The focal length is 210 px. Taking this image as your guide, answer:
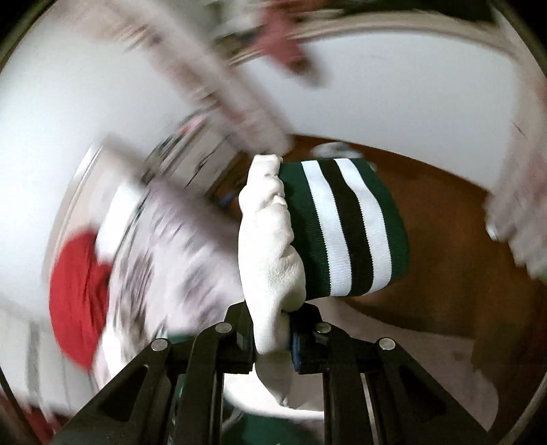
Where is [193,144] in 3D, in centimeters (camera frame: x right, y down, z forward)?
(-54.7, -60.0, 126.0)

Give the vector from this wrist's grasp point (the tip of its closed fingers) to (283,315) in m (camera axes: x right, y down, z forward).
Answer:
(0.003, -0.002, -0.046)

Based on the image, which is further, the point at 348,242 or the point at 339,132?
the point at 339,132

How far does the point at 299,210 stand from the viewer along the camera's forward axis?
100mm

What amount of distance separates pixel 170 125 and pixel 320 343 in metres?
1.73

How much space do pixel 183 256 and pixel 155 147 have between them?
3.943 feet

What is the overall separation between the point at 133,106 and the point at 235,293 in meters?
1.55

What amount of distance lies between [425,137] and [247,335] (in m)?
0.88

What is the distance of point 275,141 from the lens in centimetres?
120.0

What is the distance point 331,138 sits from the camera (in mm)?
1067

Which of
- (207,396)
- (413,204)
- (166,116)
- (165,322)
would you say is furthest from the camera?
(166,116)

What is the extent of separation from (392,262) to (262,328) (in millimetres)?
71

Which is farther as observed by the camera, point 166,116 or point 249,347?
point 166,116

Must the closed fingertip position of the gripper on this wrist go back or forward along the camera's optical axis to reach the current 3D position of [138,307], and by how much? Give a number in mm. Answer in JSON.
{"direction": "forward", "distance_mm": 442}

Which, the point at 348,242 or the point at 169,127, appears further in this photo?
the point at 169,127

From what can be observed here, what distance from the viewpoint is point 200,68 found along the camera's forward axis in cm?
73.6

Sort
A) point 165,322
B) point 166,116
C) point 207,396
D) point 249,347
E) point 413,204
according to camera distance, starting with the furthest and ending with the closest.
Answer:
point 166,116 > point 413,204 > point 165,322 > point 249,347 > point 207,396

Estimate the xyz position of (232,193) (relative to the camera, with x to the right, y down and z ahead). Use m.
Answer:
(-0.275, -0.264, 1.357)

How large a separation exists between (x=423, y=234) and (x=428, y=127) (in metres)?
0.41

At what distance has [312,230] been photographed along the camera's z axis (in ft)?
0.31

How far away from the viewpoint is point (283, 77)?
80.0 centimetres

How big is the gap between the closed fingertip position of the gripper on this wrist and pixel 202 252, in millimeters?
423

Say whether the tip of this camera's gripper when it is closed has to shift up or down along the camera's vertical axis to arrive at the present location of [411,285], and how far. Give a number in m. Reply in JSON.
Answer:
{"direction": "down", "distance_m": 0.152}

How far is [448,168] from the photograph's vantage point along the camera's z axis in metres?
0.60

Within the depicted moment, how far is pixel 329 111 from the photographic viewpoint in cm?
86.2

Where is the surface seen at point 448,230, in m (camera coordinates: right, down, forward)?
(0.677, -0.012, 0.617)

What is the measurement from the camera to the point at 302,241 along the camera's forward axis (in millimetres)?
94
